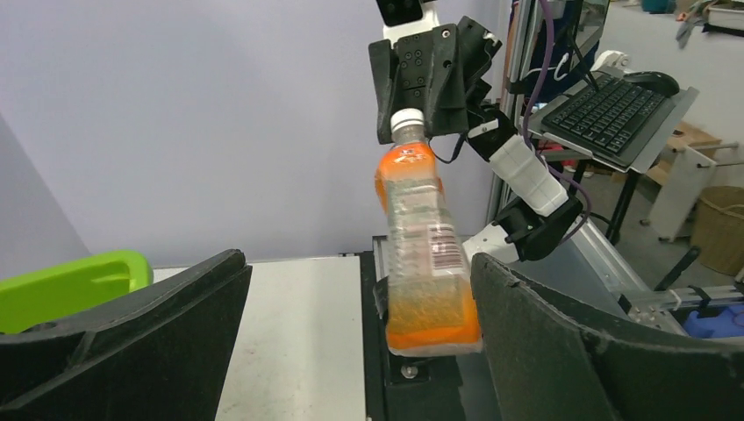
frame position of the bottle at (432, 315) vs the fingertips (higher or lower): Lower.
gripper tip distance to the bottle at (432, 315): 11cm.
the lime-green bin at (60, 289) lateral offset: Left 33cm.
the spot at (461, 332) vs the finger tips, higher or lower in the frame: Lower.
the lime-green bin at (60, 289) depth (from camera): 40cm.
